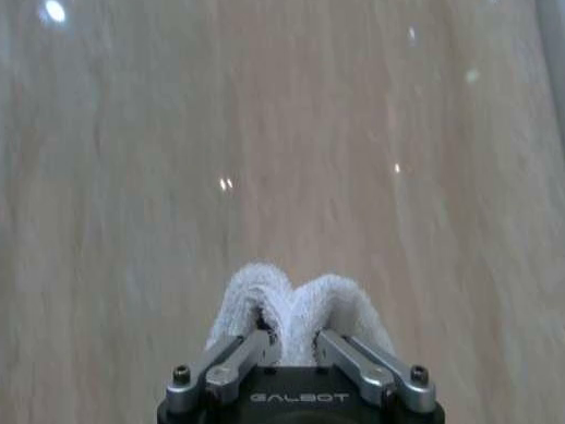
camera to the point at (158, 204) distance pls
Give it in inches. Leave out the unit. 9.9
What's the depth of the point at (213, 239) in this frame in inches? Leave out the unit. 9.9
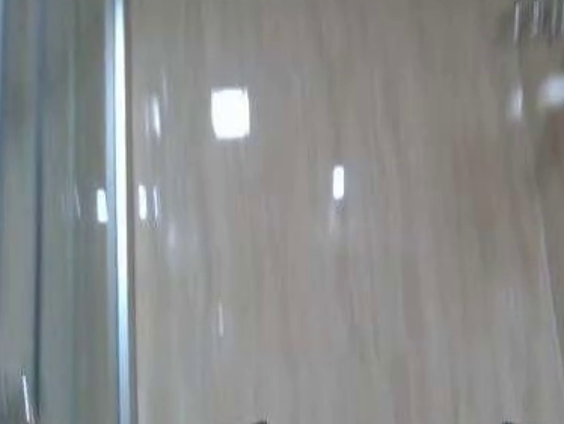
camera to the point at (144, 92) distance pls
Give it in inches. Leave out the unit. 51.6
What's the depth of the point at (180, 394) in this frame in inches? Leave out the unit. 44.3
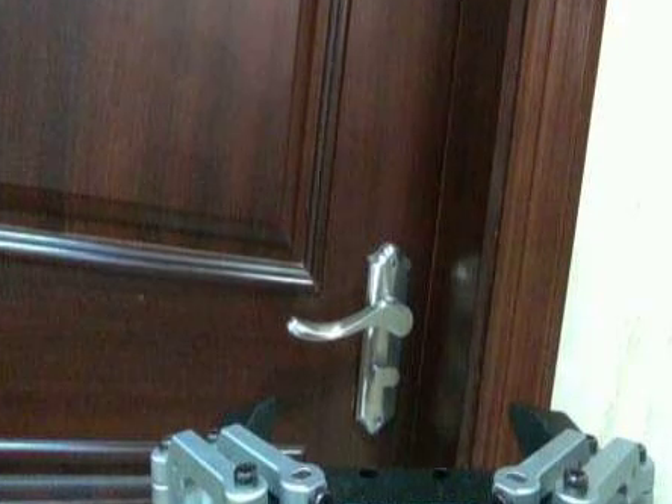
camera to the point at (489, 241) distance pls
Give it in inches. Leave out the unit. 17.0
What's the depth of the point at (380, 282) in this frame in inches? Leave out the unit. 19.4
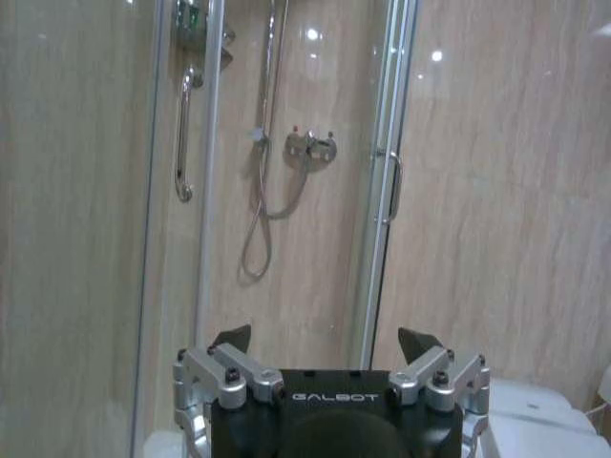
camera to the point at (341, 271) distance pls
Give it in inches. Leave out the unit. 49.8
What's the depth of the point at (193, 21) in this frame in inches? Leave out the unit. 44.3
